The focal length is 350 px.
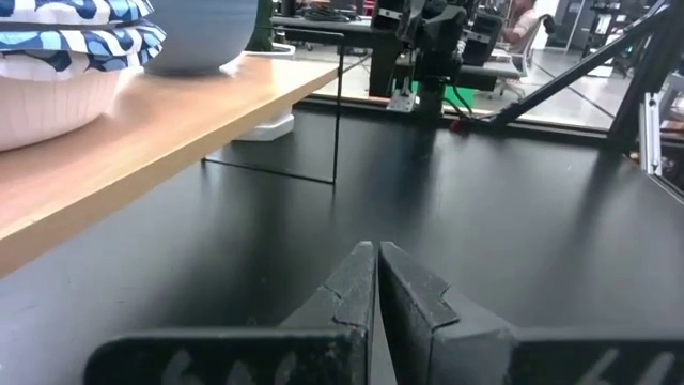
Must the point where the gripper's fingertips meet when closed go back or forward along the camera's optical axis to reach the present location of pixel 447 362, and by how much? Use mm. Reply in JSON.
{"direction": "back", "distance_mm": 56}

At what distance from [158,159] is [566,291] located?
0.34m

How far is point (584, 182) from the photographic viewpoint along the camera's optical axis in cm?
51.6

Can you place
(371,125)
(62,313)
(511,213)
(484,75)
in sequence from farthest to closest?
1. (484,75)
2. (371,125)
3. (511,213)
4. (62,313)

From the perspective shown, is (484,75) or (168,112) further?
(484,75)

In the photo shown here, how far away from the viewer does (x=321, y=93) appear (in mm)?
802

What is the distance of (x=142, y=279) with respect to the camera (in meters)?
0.30

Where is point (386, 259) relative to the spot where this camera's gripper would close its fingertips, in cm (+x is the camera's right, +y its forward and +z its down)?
(0.1, -1.9, -0.3)

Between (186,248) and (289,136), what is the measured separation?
1.023ft

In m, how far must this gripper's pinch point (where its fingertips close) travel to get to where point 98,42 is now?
0.14

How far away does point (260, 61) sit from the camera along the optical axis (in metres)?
0.38

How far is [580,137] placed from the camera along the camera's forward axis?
0.67 meters

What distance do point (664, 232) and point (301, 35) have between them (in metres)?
1.05

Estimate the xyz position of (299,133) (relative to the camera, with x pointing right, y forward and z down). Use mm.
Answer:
(-80, 614, -112)

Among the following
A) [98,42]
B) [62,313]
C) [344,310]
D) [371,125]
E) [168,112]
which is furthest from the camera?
[371,125]

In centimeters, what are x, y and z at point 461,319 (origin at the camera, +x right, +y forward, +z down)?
(2.0, 6.0, 2.1)

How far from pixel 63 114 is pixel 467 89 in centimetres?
113.4

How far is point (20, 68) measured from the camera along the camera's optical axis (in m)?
0.12

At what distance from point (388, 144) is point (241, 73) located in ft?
1.06

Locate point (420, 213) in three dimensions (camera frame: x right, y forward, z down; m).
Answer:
(0.090, 0.414, 0.020)

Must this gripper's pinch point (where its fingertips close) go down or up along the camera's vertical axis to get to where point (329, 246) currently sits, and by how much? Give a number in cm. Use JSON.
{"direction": "down", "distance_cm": 3.2}

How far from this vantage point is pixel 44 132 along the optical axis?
15.4 cm

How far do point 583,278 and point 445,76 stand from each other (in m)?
0.45

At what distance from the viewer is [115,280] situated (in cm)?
29.5

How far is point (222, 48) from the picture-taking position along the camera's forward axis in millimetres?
280

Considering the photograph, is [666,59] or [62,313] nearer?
[62,313]
